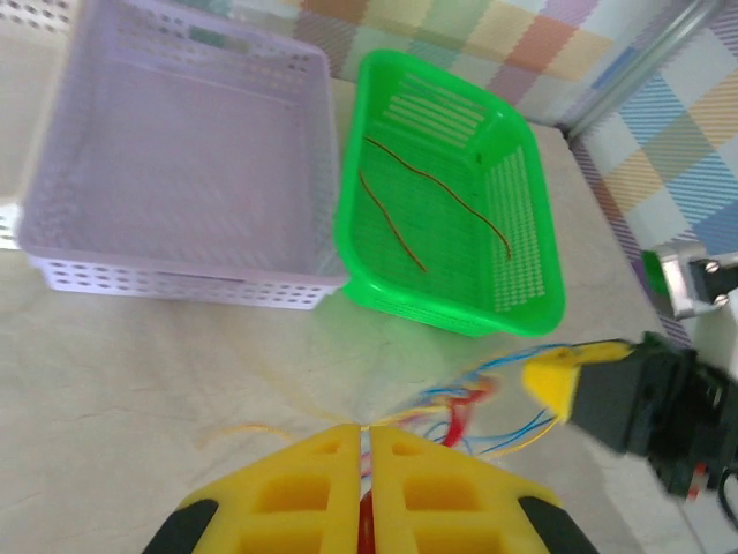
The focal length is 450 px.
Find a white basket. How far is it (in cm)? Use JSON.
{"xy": [186, 181], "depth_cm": 48.4}
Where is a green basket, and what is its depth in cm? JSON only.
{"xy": [444, 126], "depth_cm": 66.7}
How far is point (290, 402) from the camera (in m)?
0.416
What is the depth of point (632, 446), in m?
0.254
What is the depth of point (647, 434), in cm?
25.2
